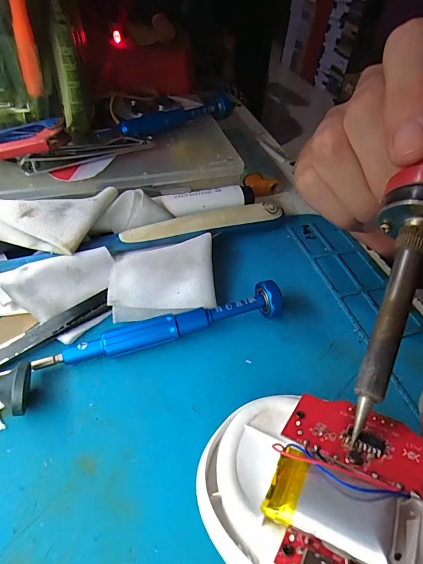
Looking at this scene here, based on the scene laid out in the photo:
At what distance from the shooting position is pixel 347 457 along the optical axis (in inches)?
3.90

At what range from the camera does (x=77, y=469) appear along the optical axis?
0.116 metres

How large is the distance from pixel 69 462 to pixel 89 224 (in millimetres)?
96

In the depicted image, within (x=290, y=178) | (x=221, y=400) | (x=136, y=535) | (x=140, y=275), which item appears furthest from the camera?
(x=290, y=178)

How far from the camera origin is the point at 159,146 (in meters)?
0.208

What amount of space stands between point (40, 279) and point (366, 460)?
137 mm

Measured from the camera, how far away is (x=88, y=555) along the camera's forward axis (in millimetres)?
102

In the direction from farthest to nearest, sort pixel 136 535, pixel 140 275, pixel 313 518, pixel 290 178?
pixel 290 178 > pixel 140 275 > pixel 136 535 > pixel 313 518

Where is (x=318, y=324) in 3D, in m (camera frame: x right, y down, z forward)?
(0.049, 0.020, 0.161)

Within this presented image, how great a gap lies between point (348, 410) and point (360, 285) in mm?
81

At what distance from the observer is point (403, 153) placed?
11.8 cm

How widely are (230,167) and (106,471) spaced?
0.523 feet

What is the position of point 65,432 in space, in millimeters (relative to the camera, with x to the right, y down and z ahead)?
(-52, 53, 124)

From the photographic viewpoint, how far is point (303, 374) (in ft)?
0.473

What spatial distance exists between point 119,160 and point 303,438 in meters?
0.166

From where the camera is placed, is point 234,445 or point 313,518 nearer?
point 313,518

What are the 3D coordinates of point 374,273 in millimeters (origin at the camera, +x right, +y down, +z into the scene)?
(86, -4, 185)

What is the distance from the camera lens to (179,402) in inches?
5.27

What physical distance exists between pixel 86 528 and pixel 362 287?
15.2cm

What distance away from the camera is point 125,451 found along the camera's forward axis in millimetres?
121

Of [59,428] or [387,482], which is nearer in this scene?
[387,482]

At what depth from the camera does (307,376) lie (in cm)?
14.4
